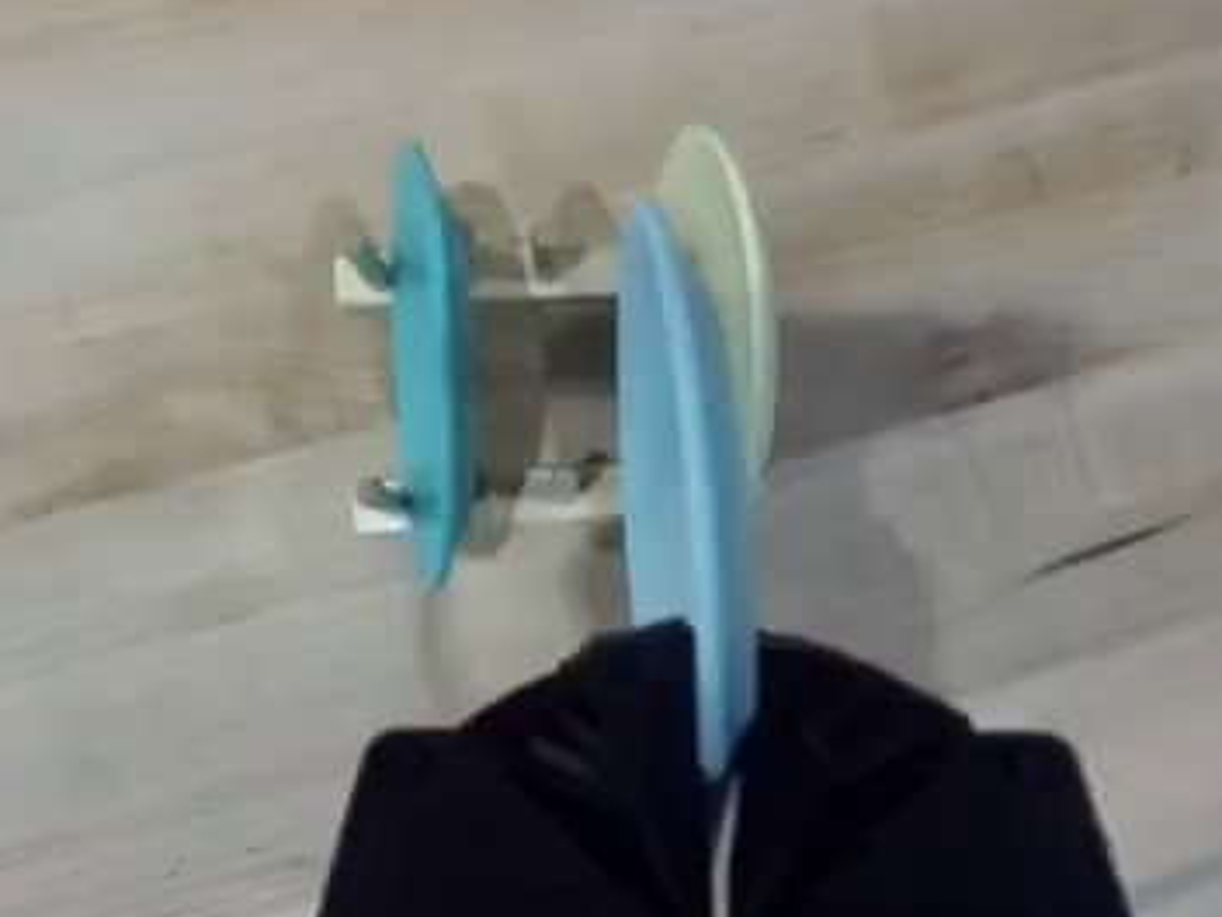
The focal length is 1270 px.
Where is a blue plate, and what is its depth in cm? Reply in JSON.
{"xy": [432, 303], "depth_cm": 29.6}
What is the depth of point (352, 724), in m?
0.397
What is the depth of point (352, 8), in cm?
39.4
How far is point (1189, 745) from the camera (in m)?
0.430
